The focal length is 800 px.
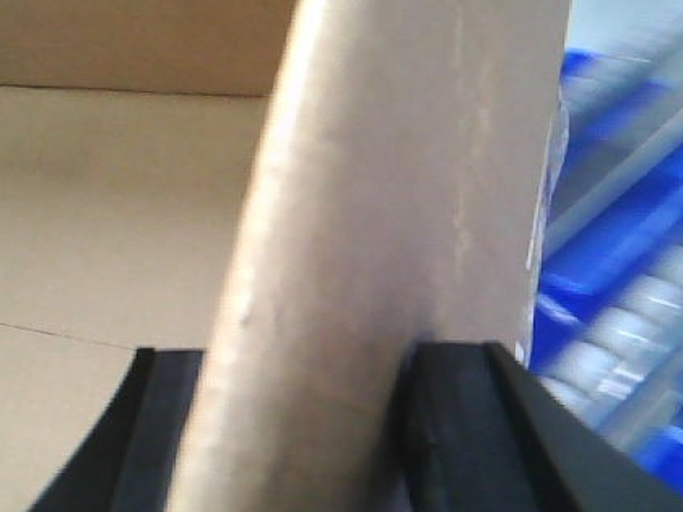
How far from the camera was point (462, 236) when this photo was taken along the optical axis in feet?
0.463

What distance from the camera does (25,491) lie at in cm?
34.0

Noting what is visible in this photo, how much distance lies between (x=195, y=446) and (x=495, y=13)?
0.103 m

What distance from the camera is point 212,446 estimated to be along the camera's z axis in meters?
0.080

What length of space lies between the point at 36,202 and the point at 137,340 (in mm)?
104

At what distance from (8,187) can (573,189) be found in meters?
0.406

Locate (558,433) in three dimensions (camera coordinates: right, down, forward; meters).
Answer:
(0.023, 0.019, 0.091)

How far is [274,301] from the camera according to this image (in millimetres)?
83

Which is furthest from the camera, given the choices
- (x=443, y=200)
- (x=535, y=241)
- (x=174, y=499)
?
(x=535, y=241)

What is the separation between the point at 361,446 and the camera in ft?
0.318

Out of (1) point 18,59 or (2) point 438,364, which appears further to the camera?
(1) point 18,59

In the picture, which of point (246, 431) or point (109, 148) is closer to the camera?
point (246, 431)

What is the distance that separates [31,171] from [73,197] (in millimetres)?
30

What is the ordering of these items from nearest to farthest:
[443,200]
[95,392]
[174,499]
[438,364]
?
[174,499]
[438,364]
[443,200]
[95,392]

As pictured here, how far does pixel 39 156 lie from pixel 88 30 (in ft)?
0.340

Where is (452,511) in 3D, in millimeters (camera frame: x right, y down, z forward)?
(11, 24, 82)

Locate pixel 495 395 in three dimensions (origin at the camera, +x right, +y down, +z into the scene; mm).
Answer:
(18, 17, 101)

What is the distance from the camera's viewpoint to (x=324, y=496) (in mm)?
89

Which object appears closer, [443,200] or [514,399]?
[514,399]

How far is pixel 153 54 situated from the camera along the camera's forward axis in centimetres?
32.8

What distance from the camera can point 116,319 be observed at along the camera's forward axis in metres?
0.339

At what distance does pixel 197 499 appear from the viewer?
7.8 cm

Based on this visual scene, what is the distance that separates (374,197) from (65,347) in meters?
0.290
